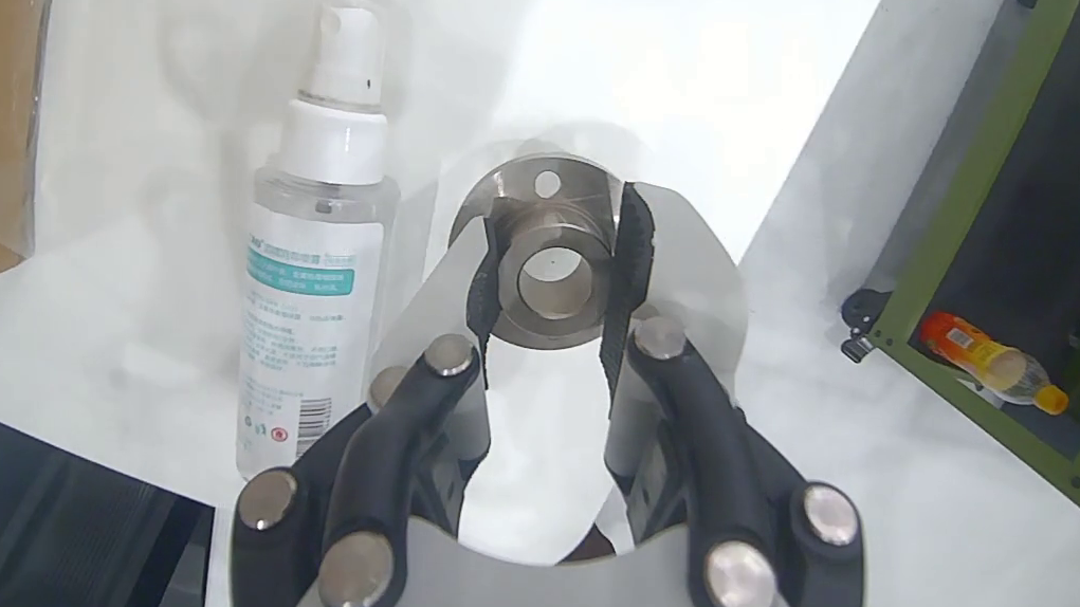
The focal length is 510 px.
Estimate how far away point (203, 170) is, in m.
0.160
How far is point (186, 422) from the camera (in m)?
0.185
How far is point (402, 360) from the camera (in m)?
0.089
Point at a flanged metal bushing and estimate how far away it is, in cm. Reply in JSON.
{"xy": [536, 186], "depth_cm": 12.9}
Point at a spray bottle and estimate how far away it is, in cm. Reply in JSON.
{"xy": [307, 280], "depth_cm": 13.4}
